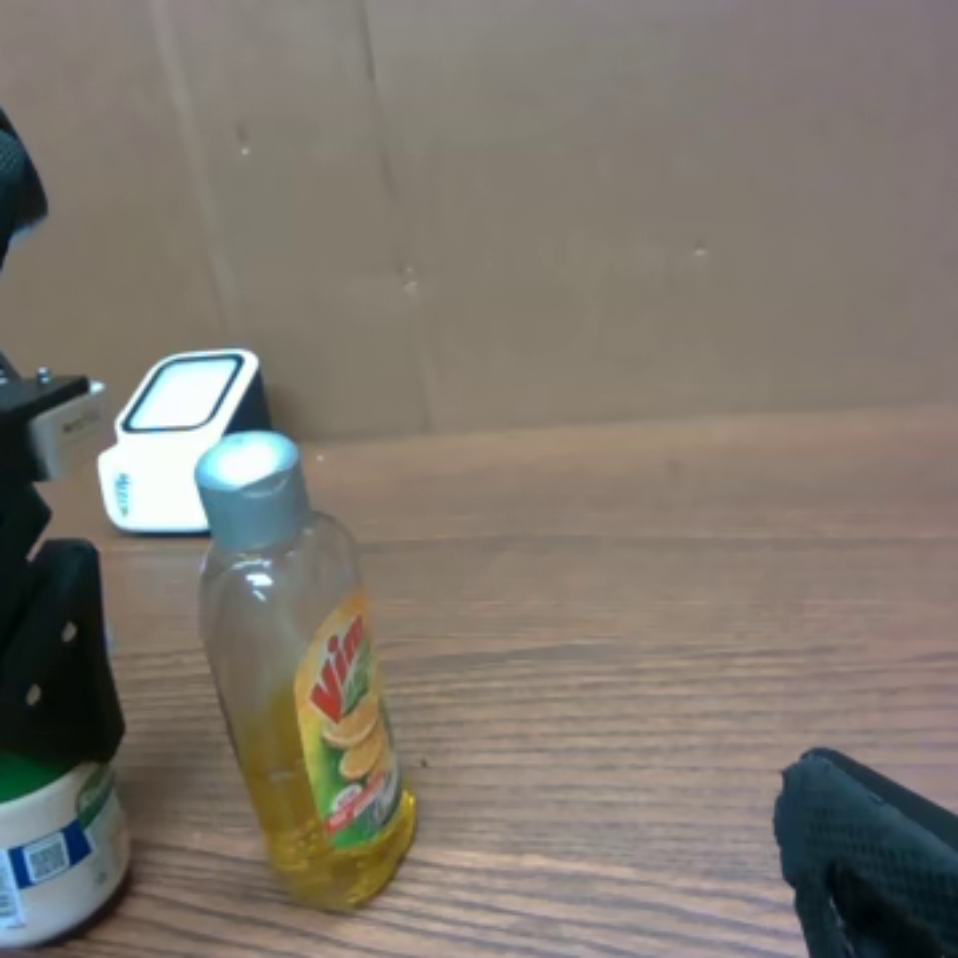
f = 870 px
Query: Turning the camera which way, left or right, would fail to move the bottle at [302, 695] toward the centre of the frame?
Result: right
Query: Does moving the bottle at [302, 695] to the image centre require increasing its x-coordinate?
Result: yes
